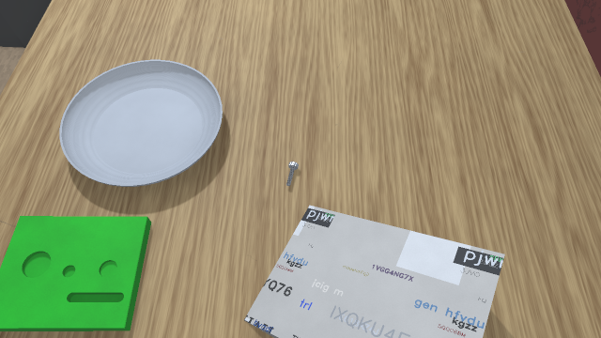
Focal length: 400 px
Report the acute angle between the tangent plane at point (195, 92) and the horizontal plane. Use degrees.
30°.
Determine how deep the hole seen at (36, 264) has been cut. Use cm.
0.4 centimeters.
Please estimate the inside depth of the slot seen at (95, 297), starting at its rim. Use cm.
0.7 centimeters.
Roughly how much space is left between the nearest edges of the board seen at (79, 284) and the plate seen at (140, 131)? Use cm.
2.7 centimeters.
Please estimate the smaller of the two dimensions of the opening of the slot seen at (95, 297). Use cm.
0.8 centimeters.
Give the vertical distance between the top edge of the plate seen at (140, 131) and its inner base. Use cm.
1.9 centimeters.
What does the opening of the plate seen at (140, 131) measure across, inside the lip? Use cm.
15.4 centimeters.
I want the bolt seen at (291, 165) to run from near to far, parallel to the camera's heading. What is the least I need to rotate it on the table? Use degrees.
10°.
